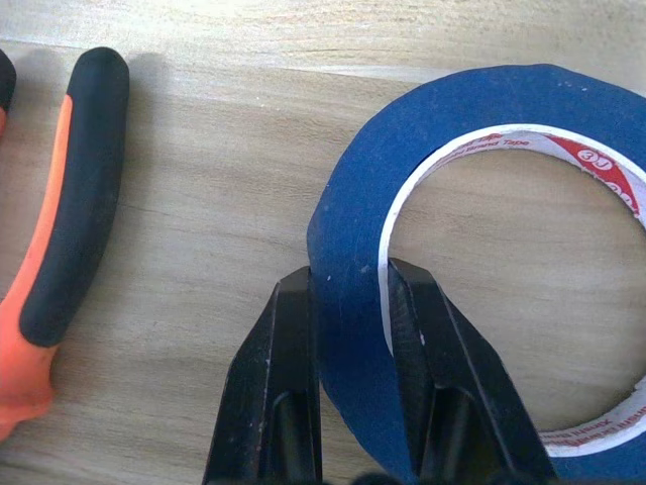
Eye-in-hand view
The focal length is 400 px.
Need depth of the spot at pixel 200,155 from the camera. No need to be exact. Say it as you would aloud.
twelve centimetres
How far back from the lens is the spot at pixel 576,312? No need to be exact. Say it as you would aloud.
eleven centimetres
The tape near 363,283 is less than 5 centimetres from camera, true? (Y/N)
N
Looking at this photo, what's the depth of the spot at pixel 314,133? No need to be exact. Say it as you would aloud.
twelve centimetres
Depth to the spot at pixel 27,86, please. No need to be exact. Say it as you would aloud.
twelve centimetres
